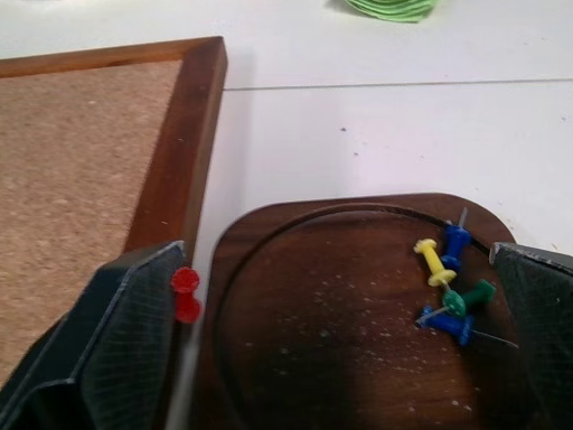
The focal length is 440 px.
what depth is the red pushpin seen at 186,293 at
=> The estimated depth of the red pushpin seen at 186,293 from the camera is 100 millimeters.
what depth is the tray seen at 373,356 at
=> The estimated depth of the tray seen at 373,356 from the camera is 119 millimeters.
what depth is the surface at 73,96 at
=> The estimated depth of the surface at 73,96 from the camera is 215 millimeters.
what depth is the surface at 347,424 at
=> The estimated depth of the surface at 347,424 from the camera is 107 millimeters.
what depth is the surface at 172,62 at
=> The estimated depth of the surface at 172,62 from the camera is 234 millimeters.
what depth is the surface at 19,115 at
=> The estimated depth of the surface at 19,115 from the camera is 207 millimeters.
